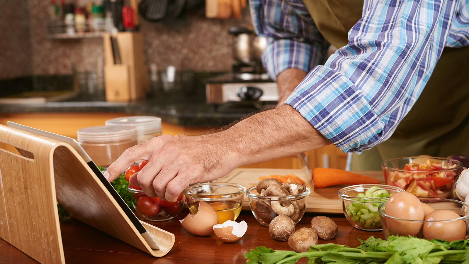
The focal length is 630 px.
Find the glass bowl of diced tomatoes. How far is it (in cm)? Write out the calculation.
Location: (422, 174)
Endpoints: (383, 172), (458, 174)
Size in pixels = √((458 - 383)² + (174 - 172)²) = 75 px
Physical size ≈ 12.2 cm
Depth = focal length × physical size / size in pixels = 630 × 12.2 / 75 = 102.5 cm
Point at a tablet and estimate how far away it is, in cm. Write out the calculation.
Location: (99, 176)
Endpoints: (9, 121), (158, 246)
Size in pixels = √((158 - 9)² + (246 - 121)²) = 194 px
Physical size ≈ 25.6 cm
Depth = focal length × physical size / size in pixels = 630 × 25.6 / 194 = 83.1 cm
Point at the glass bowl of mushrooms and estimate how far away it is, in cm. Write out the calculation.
Location: (277, 200)
Endpoints: (248, 201), (307, 199)
Size in pixels = √((307 - 248)² + (201 - 199)²) = 59 px
Physical size ≈ 8.9 cm
Depth = focal length × physical size / size in pixels = 630 × 8.9 / 59 = 95.0 cm
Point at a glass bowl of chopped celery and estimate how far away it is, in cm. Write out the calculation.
Location: (365, 204)
Endpoints: (346, 217), (396, 186)
Size in pixels = √((396 - 346)² + (217 - 186)²) = 59 px
Physical size ≈ 8.7 cm
Depth = focal length × physical size / size in pixels = 630 × 8.7 / 59 = 92.9 cm
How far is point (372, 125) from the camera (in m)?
0.953
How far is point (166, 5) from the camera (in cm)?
243.2
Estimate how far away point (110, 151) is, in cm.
112.3
